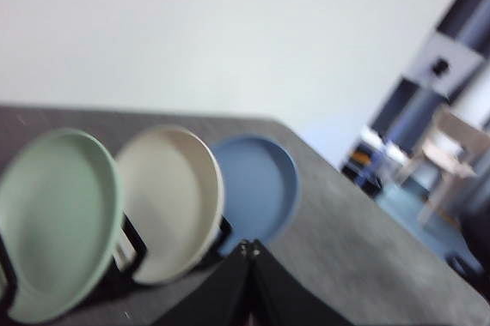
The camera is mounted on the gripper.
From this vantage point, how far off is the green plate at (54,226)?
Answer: 42.1 cm
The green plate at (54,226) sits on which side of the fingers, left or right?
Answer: Left
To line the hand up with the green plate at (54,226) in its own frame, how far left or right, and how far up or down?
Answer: 20.9 cm left, 12.8 cm down
